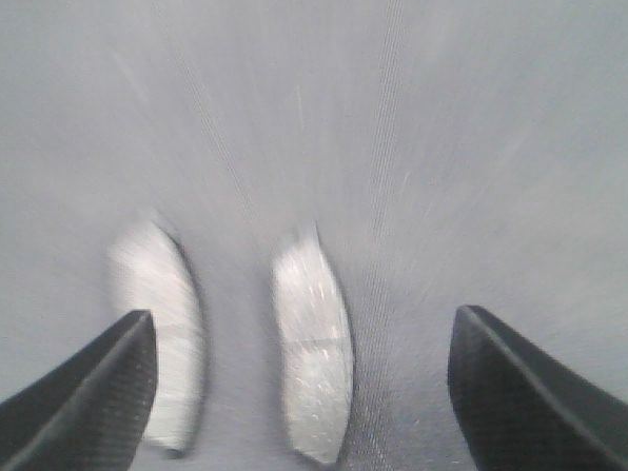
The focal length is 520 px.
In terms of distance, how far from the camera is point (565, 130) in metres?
0.31

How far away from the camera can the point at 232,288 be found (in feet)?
0.99

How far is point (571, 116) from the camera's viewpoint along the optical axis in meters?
0.31

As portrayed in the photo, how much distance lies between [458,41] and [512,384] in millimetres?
273

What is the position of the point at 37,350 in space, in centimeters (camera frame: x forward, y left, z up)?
(29.9, 15.7, -6.5)

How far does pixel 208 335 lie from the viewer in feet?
0.97

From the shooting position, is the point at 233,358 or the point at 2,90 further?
the point at 2,90

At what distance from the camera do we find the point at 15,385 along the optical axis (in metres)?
0.30

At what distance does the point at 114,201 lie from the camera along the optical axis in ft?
1.02

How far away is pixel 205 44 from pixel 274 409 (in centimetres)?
22.2

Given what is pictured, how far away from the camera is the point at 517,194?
0.30m

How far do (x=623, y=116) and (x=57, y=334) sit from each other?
0.35 m

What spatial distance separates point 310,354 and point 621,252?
183 mm

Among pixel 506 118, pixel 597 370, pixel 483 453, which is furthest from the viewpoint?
pixel 506 118

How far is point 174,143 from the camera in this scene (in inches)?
12.36

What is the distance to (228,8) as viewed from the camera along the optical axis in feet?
1.07

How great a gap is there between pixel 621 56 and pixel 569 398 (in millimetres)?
302

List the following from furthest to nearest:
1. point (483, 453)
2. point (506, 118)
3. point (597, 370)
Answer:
point (506, 118)
point (597, 370)
point (483, 453)

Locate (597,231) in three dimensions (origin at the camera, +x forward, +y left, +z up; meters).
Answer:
(0.299, -0.160, 0.003)

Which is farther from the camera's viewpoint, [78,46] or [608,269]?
[78,46]

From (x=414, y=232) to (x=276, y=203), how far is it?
8.2cm

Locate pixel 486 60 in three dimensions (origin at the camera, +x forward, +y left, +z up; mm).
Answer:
(315, -104, 106)

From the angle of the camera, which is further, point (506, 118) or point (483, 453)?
point (506, 118)
